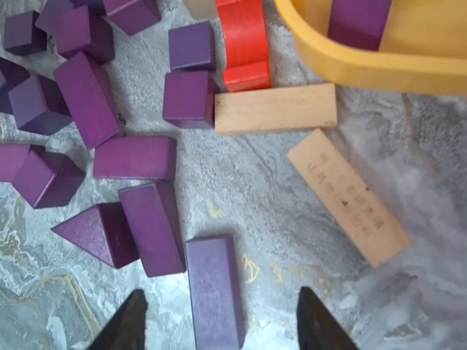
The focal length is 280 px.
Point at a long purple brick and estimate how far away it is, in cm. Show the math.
Location: (147, 201)
Edges: (144, 184), (164, 275)
Apparent size = sqrt((164 - 144)**2 + (275 - 184)**2) = 93 px
True size ~ 6.3 cm
Depth = focal length * true size / apparent size = 280 * 6.3 / 93 = 19.0 cm
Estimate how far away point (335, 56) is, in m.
0.115
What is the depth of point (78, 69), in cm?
20.3
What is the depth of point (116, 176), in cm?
19.6
